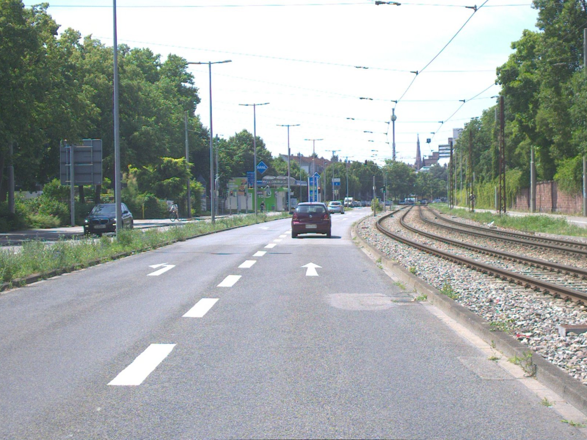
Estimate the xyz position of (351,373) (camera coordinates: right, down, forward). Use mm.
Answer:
(512, 1351, 11151)

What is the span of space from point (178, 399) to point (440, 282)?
12.9 metres

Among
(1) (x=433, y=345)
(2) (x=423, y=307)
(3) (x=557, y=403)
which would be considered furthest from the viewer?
(2) (x=423, y=307)

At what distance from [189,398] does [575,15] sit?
207ft

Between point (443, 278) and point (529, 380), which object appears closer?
point (529, 380)

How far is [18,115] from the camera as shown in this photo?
62979mm

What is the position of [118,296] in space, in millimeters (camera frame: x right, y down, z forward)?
(-2813, 1217, 20282)

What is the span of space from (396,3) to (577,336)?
16891 millimetres

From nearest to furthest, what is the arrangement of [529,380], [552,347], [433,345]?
[529,380] → [552,347] → [433,345]

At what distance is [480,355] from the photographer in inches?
485

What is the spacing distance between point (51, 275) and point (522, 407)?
16.4 meters

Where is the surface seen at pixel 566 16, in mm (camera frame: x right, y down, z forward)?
(15801, -11736, 72572)

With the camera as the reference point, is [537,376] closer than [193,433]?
No

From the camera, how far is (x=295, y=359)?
12.1 meters

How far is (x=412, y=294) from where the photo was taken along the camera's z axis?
20409 mm

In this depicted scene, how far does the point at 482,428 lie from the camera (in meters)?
8.39

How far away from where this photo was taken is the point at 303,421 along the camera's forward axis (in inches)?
339

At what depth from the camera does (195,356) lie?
12.3m

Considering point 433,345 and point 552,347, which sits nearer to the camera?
point 552,347

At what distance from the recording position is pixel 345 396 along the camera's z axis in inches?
388

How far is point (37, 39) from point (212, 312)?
49.2 metres

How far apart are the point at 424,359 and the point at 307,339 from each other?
218cm

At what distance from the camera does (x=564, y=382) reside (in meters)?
9.89
